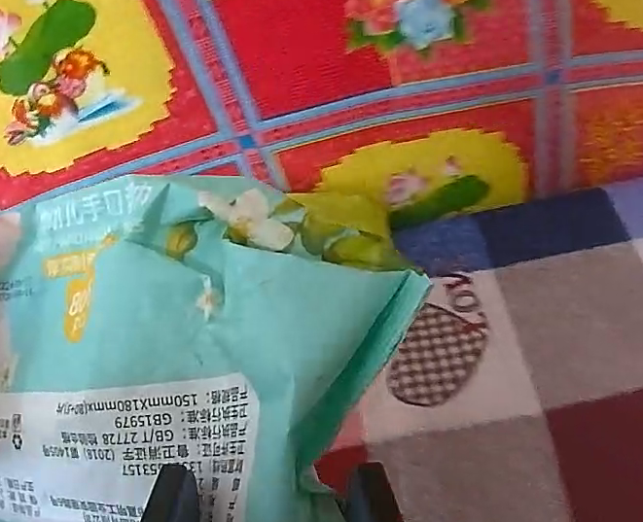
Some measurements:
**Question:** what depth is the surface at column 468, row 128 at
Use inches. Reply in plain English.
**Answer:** The surface at column 468, row 128 sits 11.2 in from the camera.

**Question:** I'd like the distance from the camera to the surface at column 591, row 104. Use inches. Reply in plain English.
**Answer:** Seen from the camera, the surface at column 591, row 104 lies at a depth of 10.7 in.

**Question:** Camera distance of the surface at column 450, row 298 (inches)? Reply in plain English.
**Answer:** Judging by eye, the surface at column 450, row 298 is 10.5 in from the camera.

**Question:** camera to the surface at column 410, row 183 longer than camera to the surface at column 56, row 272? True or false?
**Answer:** True

